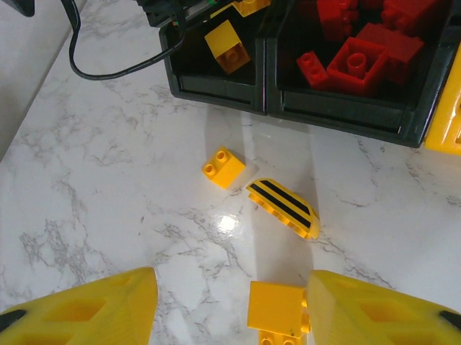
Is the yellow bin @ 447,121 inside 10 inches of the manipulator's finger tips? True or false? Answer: true
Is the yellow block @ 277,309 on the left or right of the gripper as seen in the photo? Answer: right
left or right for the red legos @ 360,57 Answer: right
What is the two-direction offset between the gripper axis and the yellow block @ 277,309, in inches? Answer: 1.2 inches right; 3.8 inches down
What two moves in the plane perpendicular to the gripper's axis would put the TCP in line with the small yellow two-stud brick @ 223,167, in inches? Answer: 0.3 inches left; 1.1 inches down
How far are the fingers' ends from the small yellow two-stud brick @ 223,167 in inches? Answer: 6.6 inches
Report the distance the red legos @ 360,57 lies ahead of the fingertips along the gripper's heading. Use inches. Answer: 6.5 inches
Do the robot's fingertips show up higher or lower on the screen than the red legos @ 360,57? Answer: lower
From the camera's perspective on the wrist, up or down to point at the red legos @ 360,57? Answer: up
